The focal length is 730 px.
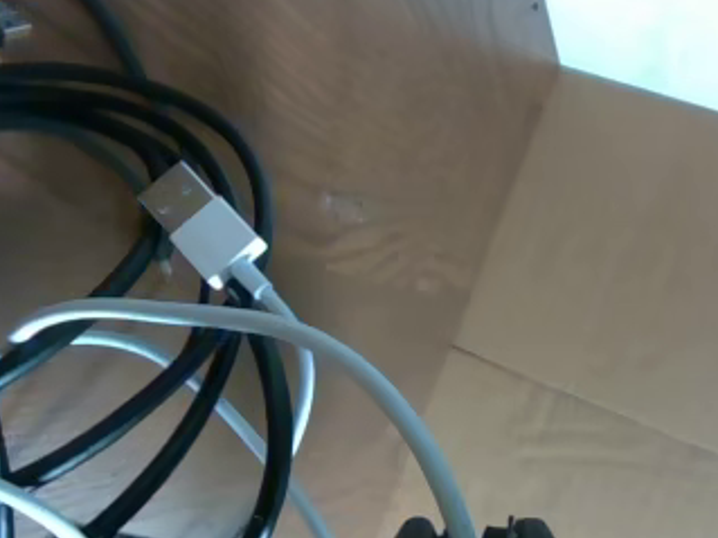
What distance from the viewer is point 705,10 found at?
2.260 feet

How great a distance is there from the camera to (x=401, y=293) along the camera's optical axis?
2.387 feet

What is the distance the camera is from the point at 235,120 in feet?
1.25

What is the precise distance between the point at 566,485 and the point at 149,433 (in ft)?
2.23

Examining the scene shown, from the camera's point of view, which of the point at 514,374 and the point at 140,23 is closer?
the point at 140,23

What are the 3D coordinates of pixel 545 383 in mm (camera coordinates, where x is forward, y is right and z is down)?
(947, 250, 153)

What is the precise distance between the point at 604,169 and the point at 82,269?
766 mm

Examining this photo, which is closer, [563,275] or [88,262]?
[88,262]

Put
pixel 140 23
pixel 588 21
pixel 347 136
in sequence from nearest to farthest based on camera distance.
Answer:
pixel 140 23
pixel 347 136
pixel 588 21

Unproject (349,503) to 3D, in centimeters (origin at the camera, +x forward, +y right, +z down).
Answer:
(83.2, -0.8, 26.6)

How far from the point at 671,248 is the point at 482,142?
12.20 inches

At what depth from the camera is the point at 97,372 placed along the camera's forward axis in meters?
0.35

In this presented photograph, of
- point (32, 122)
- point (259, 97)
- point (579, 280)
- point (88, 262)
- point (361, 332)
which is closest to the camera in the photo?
point (32, 122)

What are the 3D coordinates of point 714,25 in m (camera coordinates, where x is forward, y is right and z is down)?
(0.710, 0.363, -0.250)

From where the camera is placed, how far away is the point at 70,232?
1.025ft

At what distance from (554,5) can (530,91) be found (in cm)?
10.8

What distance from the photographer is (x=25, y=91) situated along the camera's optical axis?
247mm

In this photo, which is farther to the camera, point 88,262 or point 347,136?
point 347,136

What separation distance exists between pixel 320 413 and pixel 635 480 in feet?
1.58

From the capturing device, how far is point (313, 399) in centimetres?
62.1

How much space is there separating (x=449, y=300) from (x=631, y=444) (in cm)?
30.3

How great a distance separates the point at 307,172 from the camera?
46.7 cm

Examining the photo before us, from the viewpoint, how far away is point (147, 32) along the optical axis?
0.31m
